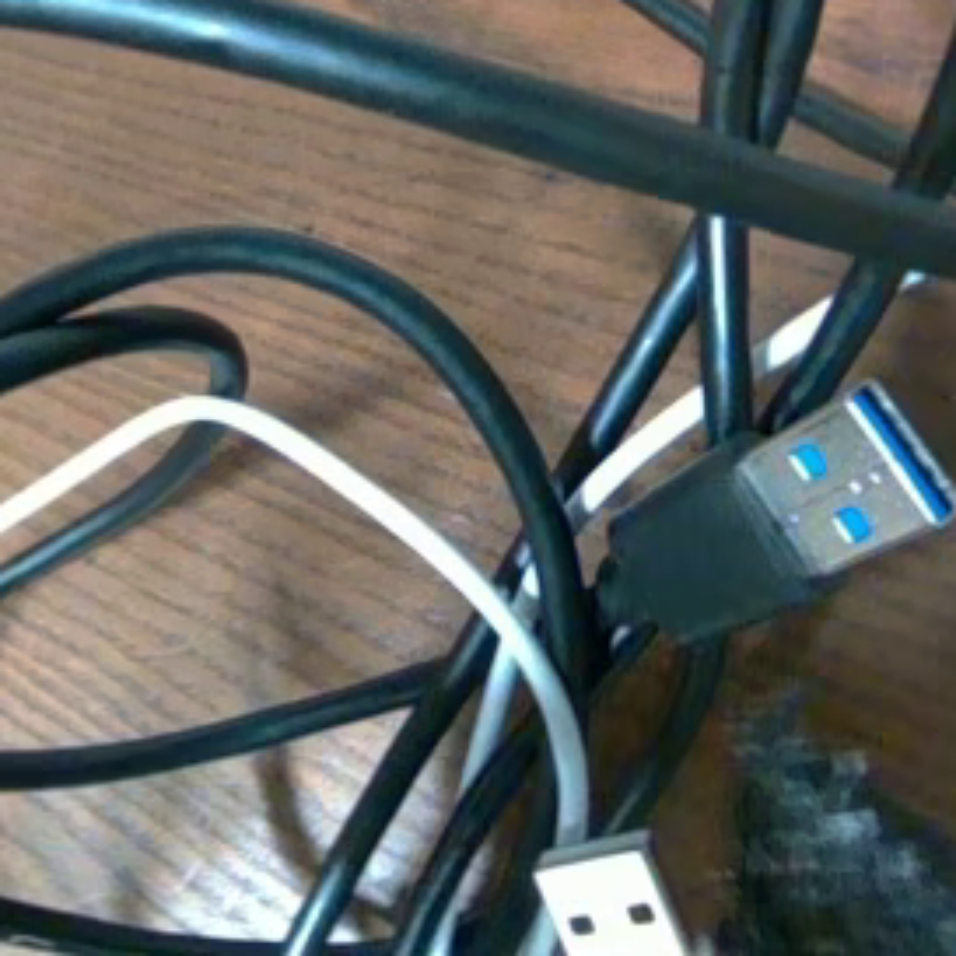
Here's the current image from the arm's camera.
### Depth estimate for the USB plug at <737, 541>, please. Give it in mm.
roughly 96 mm

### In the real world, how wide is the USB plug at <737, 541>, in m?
roughly 0.014 m

